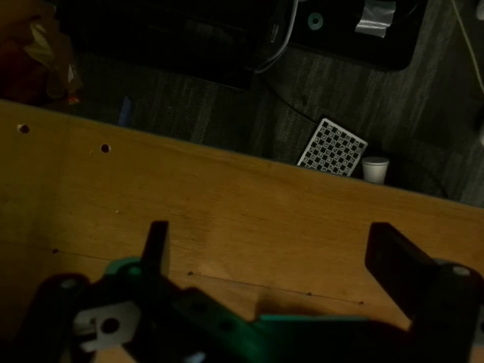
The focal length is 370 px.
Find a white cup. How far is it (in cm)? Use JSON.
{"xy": [374, 169], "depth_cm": 135.5}
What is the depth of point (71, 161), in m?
0.384
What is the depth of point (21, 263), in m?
0.392
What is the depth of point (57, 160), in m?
0.382
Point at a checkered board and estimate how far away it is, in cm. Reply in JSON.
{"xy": [334, 147], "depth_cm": 140.7}
